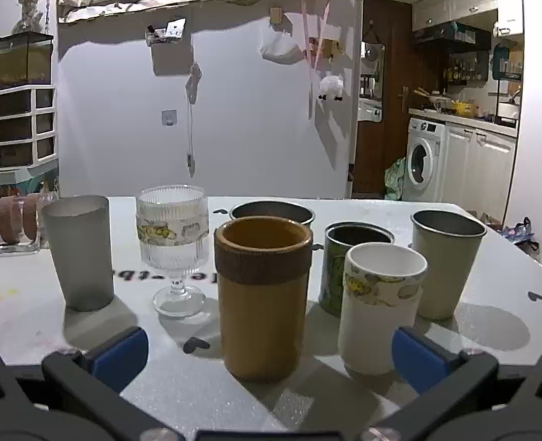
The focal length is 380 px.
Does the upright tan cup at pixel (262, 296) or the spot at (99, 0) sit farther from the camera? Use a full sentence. Of the pair the upright tan cup at pixel (262, 296) and the spot at (99, 0), the one farther out is the spot at (99, 0).
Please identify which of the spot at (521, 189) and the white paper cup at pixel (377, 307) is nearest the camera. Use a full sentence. For the spot at (521, 189) versus the white paper cup at pixel (377, 307), closer to the camera is the white paper cup at pixel (377, 307).
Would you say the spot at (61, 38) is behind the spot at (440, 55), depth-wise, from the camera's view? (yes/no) no
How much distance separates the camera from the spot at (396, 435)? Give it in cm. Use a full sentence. The camera sees the spot at (396, 435) at a depth of 5.5 cm.
